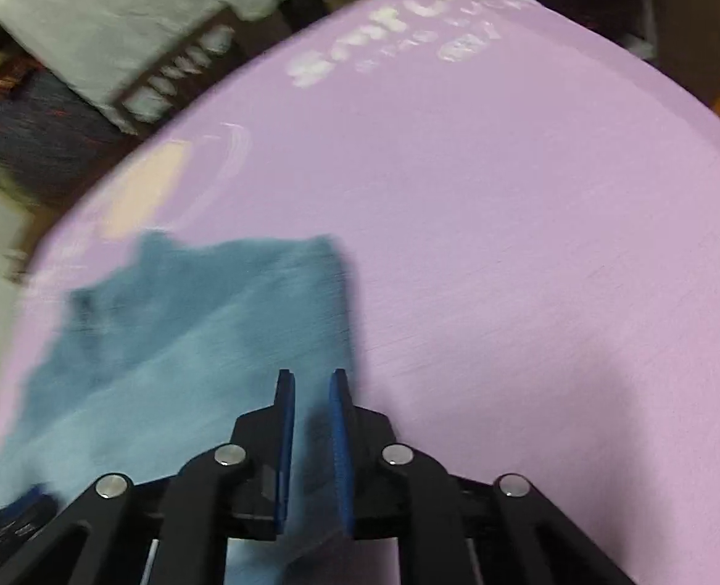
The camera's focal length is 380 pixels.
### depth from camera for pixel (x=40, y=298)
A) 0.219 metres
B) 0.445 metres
B) 0.445 metres

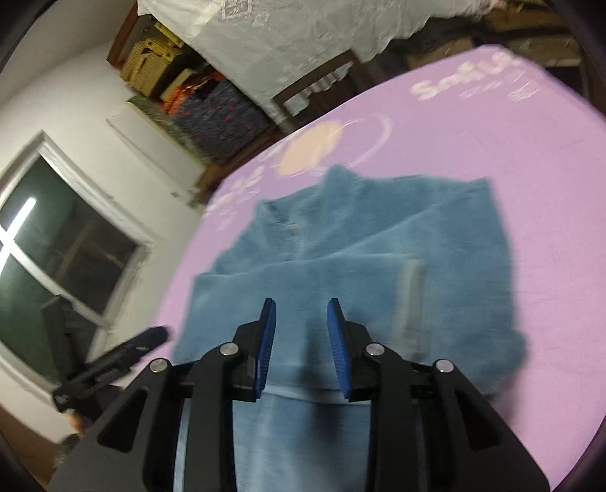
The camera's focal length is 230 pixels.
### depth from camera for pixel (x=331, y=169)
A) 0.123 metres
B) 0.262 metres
B) 0.262 metres

